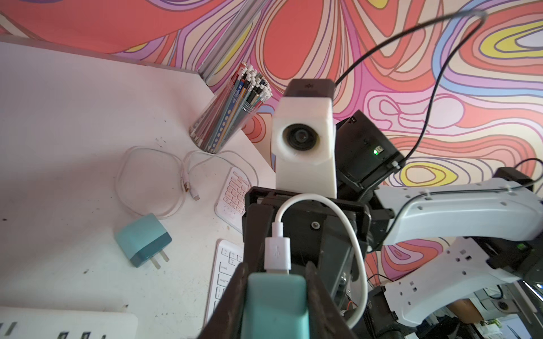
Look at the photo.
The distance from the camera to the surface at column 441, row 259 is 34.7 cm.
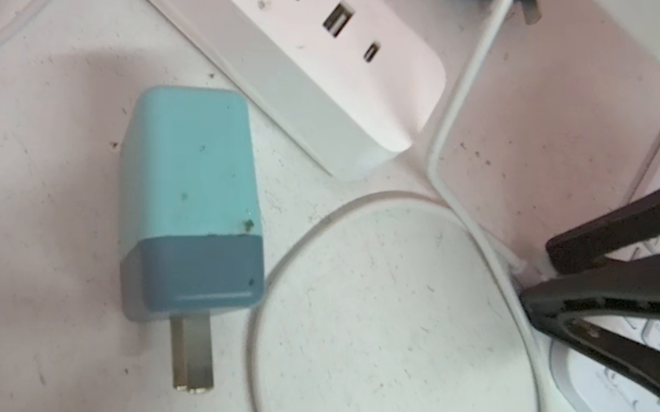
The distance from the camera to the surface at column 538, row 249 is 21.0 cm.
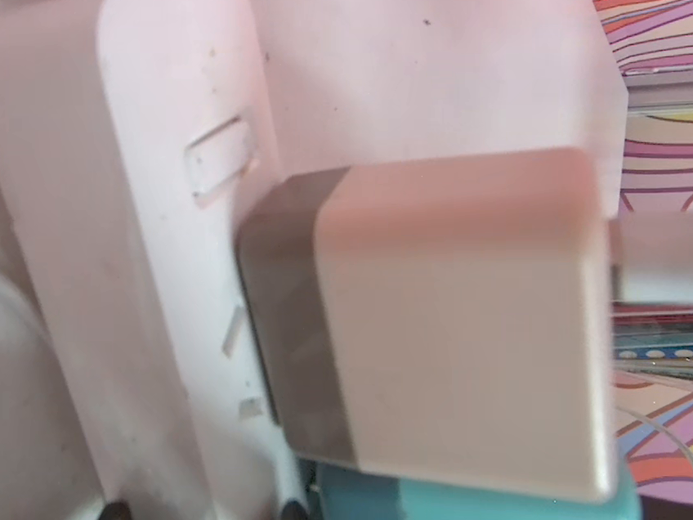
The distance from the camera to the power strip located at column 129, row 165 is 6.4 cm.
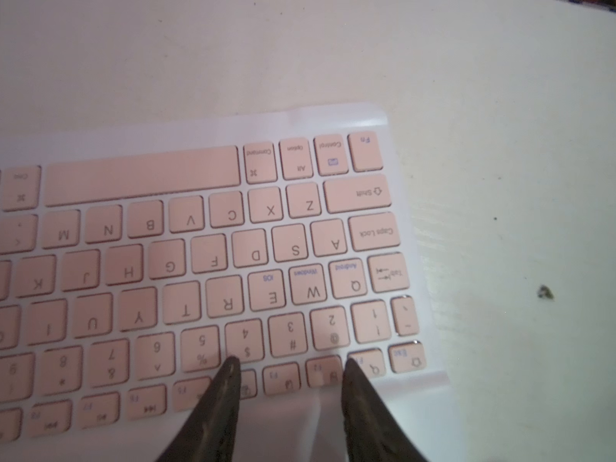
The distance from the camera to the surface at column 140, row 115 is 11.5 cm.
